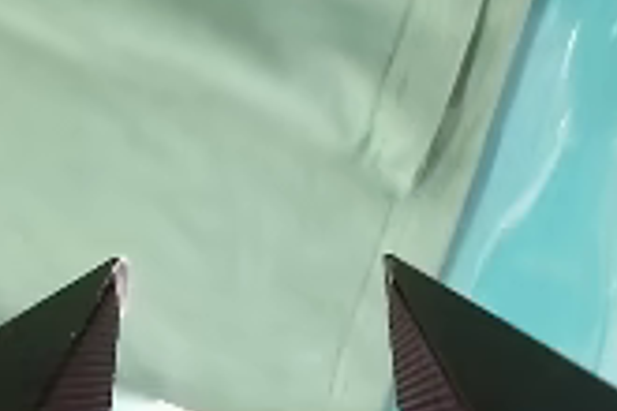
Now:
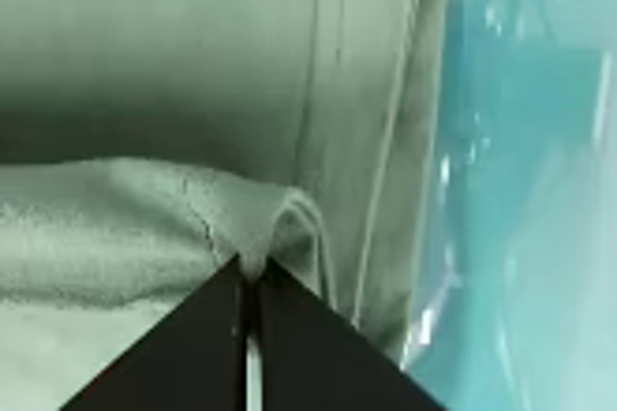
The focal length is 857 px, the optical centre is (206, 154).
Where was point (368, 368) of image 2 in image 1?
on the gripper
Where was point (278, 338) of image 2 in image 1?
on the gripper
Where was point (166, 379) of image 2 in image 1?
on the gripper
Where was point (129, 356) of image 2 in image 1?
on the gripper
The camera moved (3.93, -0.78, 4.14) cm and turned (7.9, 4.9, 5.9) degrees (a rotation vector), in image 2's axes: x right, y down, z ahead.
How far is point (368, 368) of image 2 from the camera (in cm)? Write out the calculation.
In image 1: it moves with the camera, so can't triangulate
Depth ~ 11.5 cm
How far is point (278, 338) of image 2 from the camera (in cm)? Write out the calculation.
In image 1: it moves with the camera, so can't triangulate
Depth ~ 12.8 cm
